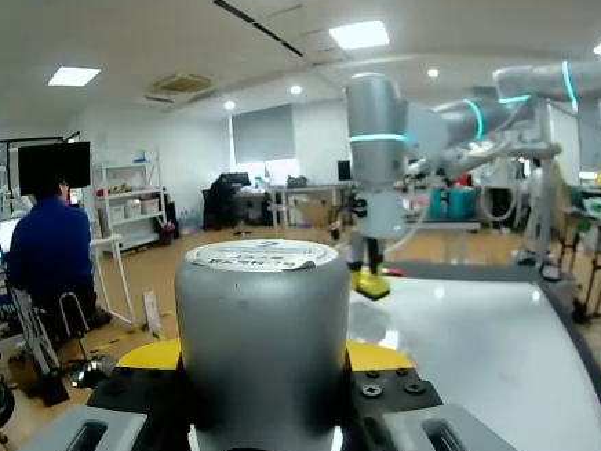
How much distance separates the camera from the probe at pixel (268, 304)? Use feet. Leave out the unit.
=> 0.2
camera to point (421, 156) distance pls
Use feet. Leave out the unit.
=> 1.7
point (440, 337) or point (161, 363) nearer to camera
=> point (161, 363)
